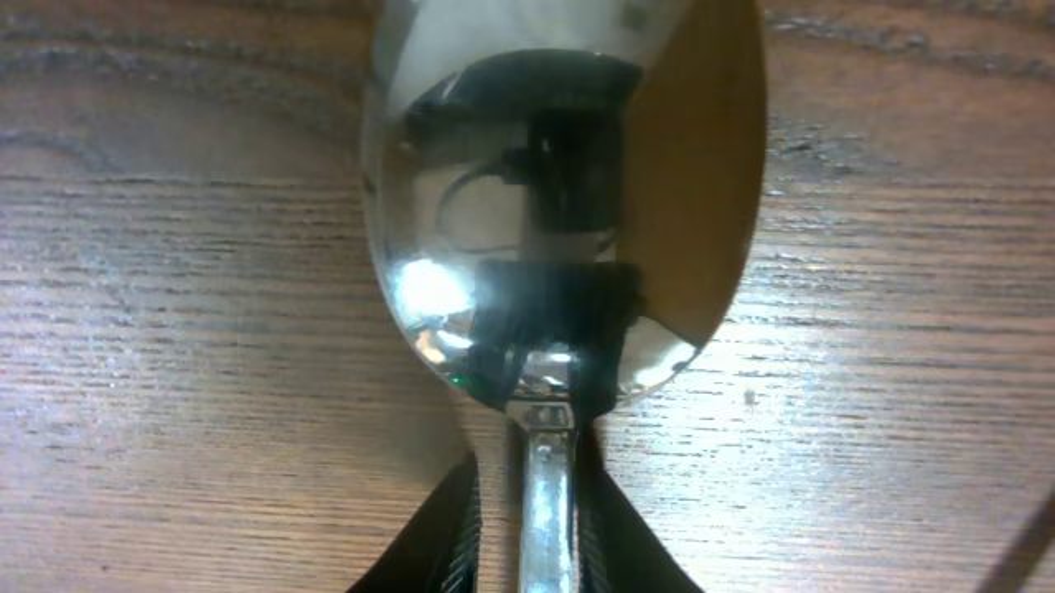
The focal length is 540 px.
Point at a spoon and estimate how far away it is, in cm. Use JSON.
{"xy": [566, 124], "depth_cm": 6.2}
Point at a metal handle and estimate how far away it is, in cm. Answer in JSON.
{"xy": [548, 565], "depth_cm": 9.9}
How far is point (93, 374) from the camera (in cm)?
9.0
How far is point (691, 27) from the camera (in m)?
0.058
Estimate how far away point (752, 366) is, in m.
0.081
